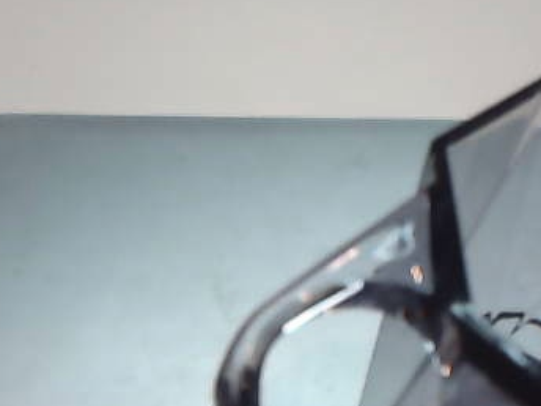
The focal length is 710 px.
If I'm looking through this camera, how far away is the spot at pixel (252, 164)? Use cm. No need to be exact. 25 centimetres.
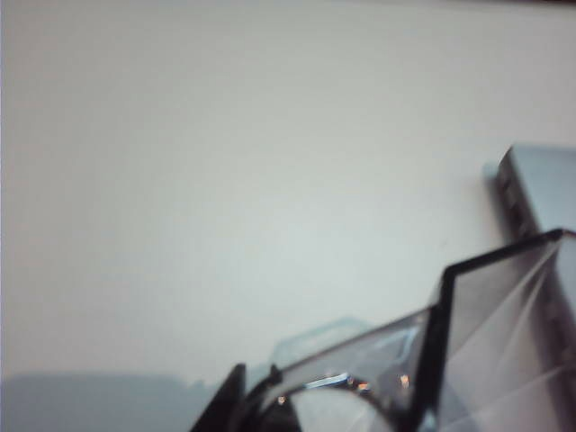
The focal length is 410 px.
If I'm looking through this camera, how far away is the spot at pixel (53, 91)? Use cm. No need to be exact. 25 centimetres.
